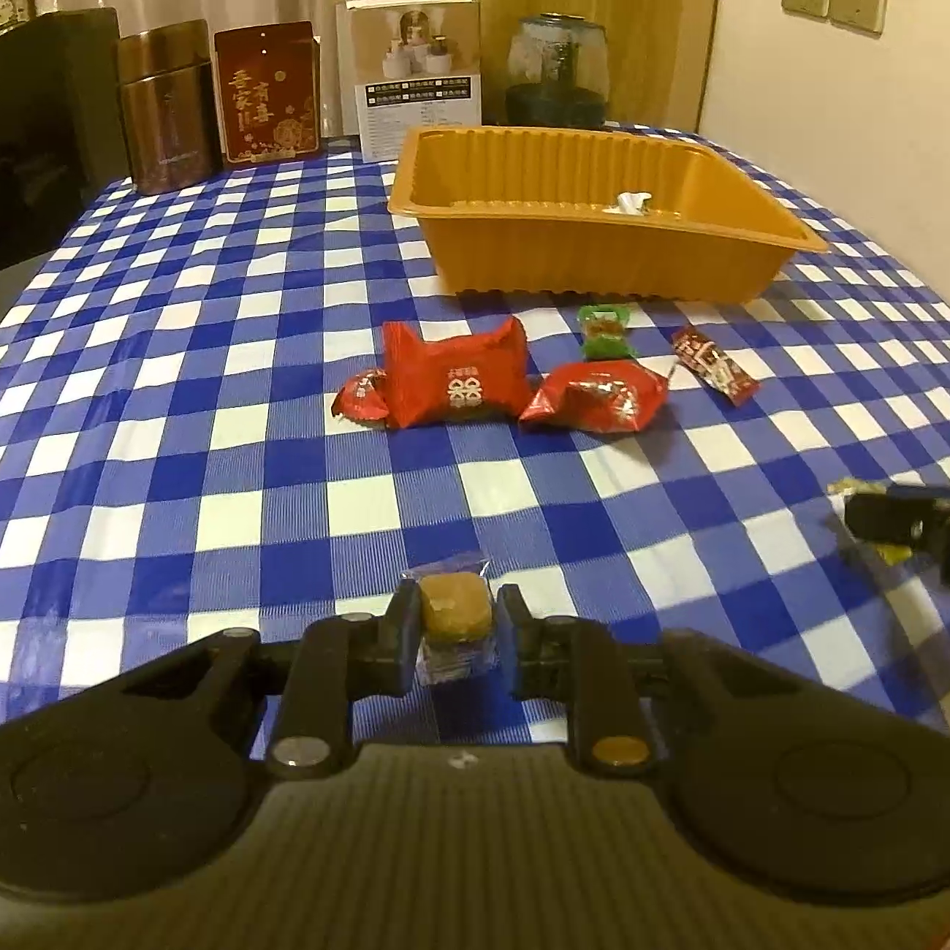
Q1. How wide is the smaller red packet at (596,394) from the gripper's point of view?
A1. Somewhere near 3.2 centimetres.

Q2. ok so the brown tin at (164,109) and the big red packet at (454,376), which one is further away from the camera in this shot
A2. Probably the brown tin.

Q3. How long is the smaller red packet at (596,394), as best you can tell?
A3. I'd put the smaller red packet at (596,394) at 5.8 centimetres.

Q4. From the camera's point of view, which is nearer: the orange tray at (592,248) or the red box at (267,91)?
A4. The orange tray, by the look of it.

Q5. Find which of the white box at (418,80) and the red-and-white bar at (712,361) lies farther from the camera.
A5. That would be the white box.

